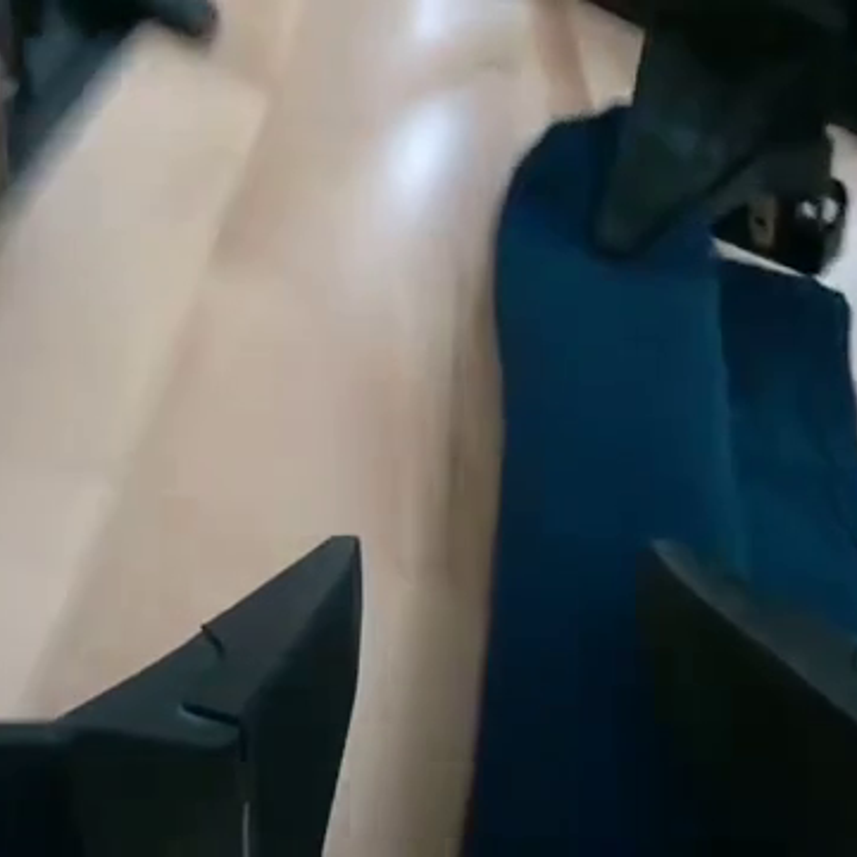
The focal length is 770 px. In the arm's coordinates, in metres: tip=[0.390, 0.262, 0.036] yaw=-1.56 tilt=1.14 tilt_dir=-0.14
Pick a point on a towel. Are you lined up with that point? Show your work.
Towel: at (620, 477)
Where the gripper would land if lowered straight down: (410, 699)
Error right in the image ≈ 0.039 m
Error up in the image ≈ 0.046 m
Image right, in the arm's axes = (cos(yaw), sin(yaw)) = (cos(-1.56), sin(-1.56)) = (0.011, -1.000)
Image up, in the arm's axes = (-sin(yaw), cos(yaw)) = (1.000, 0.011)
Move = error right × image right + error up × image up = 0.039 × (0.011, -1.000) + 0.046 × (1.000, 0.011) = (0.046, -0.038) m
Goal = tip + move = (0.390, 0.262) + (0.046, -0.038) = (0.436, 0.224) m
Distance to move = √(0.046² + (-0.038)²) = 0.060 m
Lined up (within 0.02 m)? 0.060 ≥ 0.02, so no
